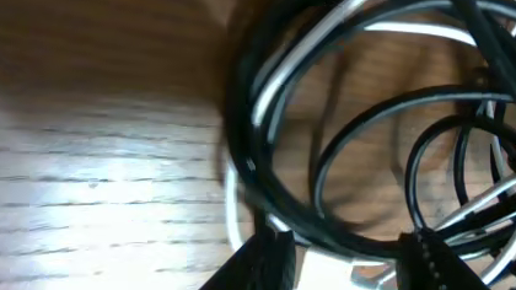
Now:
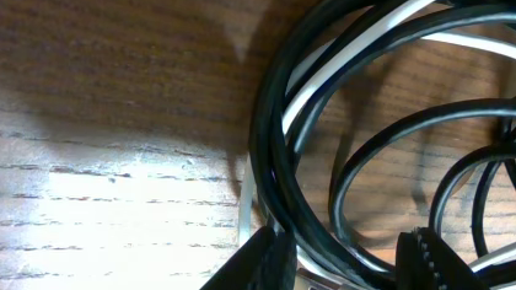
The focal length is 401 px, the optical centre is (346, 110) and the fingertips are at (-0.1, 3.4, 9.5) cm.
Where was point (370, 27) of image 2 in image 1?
[318, 24]
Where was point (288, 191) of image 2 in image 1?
[267, 182]
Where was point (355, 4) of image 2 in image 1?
[308, 2]
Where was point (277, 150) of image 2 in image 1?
[252, 148]
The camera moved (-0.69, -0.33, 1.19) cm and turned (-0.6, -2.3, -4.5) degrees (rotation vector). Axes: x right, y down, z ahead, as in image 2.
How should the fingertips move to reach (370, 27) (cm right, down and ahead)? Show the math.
Same point in image 1: (318, 24)
Lens distortion: small
Corrected for the turn = (318, 24) rotated by (0.6, 2.3, 4.5) degrees = (341, 18)
Shift in x = 341 − 370 = -29 px
Pixels from centre = 341 − 346 = -5 px
Depth = (focal length × move right − pixels from centre × move ahead) ÷ shift = (401 × (-0.69) − (-5) × 1.19) ÷ (-29) = (-276.69 − (-5.95)) ÷ (-29) = -270.74 ÷ (-29) = 9.3 cm
Right of the camera = (x − centre x) × depth ÷ focal length = (370 − 346) × 9.3 ÷ 401 = 0.6 cm
Down from the camera = (y − centre y) × depth ÷ focal length = (27 − 110) × 9.3 ÷ 401 = -1.9 cm
Offset = (right, down, depth) − fingertips = (0.6, -1.9, 9.3) − (-0.1, 3.4, 9.5) = (0.7, -5.3, -0.2) cm
If I closed now, would that point be between the fingertips? no
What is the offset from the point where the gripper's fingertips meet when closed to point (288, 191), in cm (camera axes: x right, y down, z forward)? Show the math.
Same point in image 1: (267, 182)
Lens distortion: small
Corrected for the turn = (267, 182) rotated by (0.6, 2.3, 4.5) degrees = (279, 171)
Shift in y = 171 − 191 = -20 px
Pixels from centre = 171 − 110 = 61 px
Depth = (focal length × move down − pixels from centre × move ahead) ÷ shift = (401 × (-0.33) − 61 × 1.19) ÷ (-20) = (-132.33 − 72.59) ÷ (-20) = -204.92 ÷ (-20) = 10.2 cm
Right of the camera = (x − centre x) × depth ÷ focal length = (288 − 346) × 10.2 ÷ 401 = -1.5 cm
Down from the camera = (y − centre y) × depth ÷ focal length = (191 − 110) × 10.2 ÷ 401 = 2.1 cm
Offset = (right, down, depth) − fingertips = (-1.5, 2.1, 10.2) − (-0.1, 3.4, 9.5) = (-1.4, -1.3, 0.7) cm
If I closed now, would that point be between the fingertips? maybe
